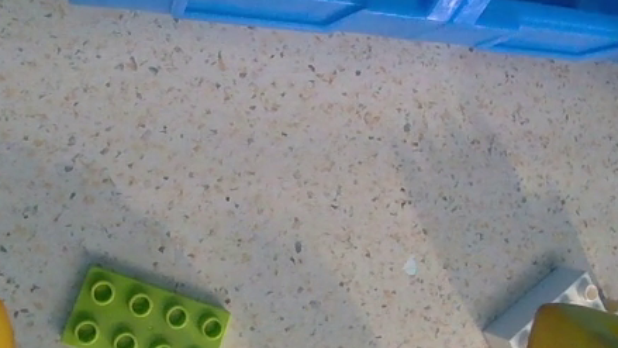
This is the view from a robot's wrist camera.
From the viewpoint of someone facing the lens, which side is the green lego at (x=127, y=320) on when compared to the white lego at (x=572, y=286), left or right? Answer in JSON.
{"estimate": "right"}
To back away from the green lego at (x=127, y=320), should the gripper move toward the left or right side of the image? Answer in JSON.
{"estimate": "right"}
